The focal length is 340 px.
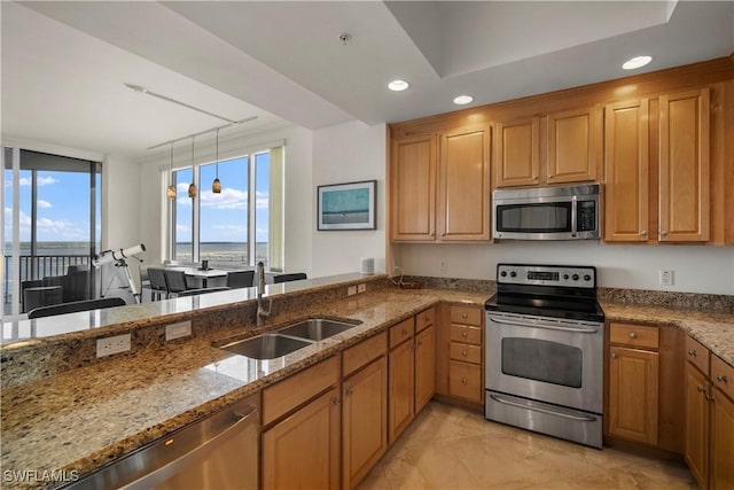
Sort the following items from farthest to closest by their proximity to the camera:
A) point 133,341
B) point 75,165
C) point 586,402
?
point 75,165 → point 586,402 → point 133,341

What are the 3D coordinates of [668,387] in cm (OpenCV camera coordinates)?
(186, 88, 207)

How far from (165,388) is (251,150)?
429cm

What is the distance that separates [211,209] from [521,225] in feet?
15.7

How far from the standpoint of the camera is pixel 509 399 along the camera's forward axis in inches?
98.3

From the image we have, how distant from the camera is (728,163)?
2129 mm

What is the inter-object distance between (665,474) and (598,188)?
1.84 m

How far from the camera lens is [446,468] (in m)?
2.06

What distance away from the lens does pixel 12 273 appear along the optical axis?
4996 millimetres

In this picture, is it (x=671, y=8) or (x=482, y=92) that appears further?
(x=482, y=92)

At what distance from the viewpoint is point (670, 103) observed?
89.1 inches

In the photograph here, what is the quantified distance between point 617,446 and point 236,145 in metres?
5.36

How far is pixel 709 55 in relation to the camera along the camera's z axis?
2094 mm

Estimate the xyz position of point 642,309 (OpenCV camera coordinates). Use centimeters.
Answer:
(194, 45, 237)

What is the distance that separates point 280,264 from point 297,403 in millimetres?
3315

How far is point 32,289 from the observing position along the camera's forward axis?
407 cm

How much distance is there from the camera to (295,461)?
135 cm

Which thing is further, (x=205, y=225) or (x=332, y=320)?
(x=205, y=225)

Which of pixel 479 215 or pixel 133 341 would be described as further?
pixel 479 215

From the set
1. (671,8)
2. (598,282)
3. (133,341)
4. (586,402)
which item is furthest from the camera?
(598,282)

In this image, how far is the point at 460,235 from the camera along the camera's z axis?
3.01 meters

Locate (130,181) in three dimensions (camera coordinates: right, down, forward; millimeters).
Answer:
(-4421, -1178, 6273)

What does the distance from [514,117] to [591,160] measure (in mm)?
675
